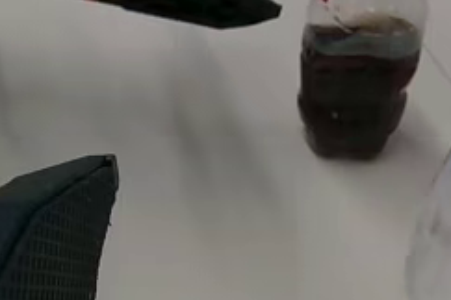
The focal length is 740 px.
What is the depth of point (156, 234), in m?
0.39
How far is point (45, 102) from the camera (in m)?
0.45
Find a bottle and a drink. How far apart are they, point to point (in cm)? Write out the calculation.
Bottle: pixel (368, 6), depth ≈ 37.0 cm
Drink: pixel (357, 69), depth ≈ 39.0 cm
Difference across the image ≈ 3.1 cm
Depth difference = 39.0 - 37.0 = 2.0 cm
Total distance = sqrt(difference across the image^2 + depth difference^2) = sqrt(3.1^2 + 2.0^2) = 3.7 cm
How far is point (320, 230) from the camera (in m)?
0.40
